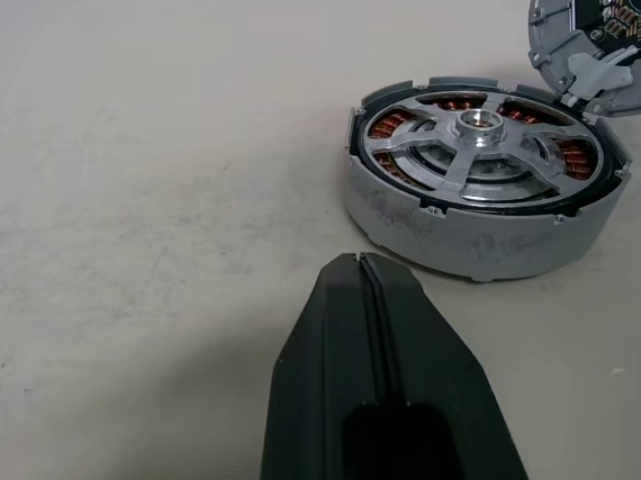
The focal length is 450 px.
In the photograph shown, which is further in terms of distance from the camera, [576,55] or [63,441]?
[576,55]

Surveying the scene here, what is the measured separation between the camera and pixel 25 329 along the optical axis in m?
0.13

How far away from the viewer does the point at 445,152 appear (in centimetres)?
15.1

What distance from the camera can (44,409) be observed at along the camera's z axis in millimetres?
108

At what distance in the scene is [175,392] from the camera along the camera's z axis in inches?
4.36

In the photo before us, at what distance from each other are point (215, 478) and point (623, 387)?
100 mm

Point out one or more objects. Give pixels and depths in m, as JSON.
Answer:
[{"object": "motor housing", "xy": [472, 223], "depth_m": 0.122}, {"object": "lid", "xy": [607, 20], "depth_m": 0.145}, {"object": "spoked rotor", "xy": [480, 153], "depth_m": 0.142}]

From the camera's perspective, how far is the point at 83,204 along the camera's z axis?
16.8cm

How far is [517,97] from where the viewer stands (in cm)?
16.8

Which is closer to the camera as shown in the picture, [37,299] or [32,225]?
[37,299]

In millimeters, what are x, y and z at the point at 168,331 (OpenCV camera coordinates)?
(-43, 26, 124)

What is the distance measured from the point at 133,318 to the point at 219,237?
0.04 m

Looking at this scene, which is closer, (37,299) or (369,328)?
(369,328)

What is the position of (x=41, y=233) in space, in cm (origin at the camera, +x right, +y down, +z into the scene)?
(-10.0, -0.2, 15.7)

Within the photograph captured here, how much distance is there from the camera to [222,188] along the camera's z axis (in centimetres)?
17.4

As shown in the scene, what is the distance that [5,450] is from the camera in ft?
0.33

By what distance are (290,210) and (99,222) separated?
7.0cm

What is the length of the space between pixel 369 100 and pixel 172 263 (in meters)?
0.10
